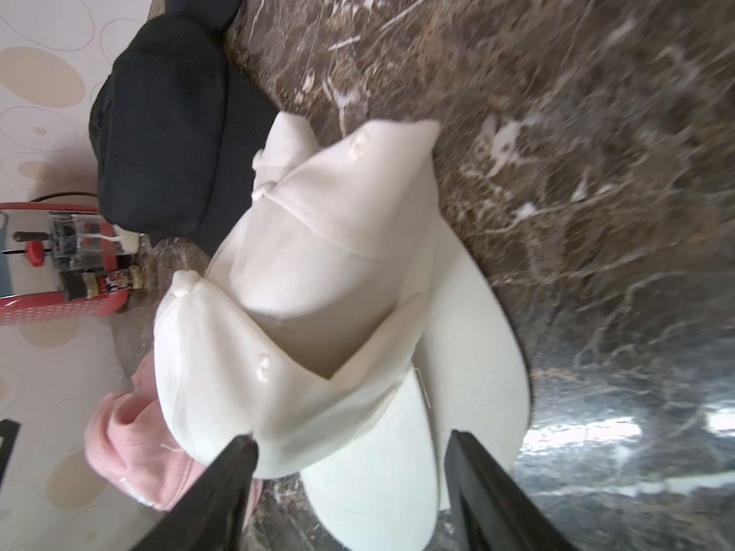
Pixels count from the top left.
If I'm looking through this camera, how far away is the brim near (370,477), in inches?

9.1 inches from the camera.

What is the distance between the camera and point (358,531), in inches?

I'd estimate 10.0 inches.

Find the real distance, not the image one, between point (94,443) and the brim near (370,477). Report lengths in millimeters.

Around 249 millimeters, point to point.

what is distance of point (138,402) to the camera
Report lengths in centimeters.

The depth is 28.9 centimeters.

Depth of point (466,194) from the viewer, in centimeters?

The camera is 17.6 centimeters from point (466,194).

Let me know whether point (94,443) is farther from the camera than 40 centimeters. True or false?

false

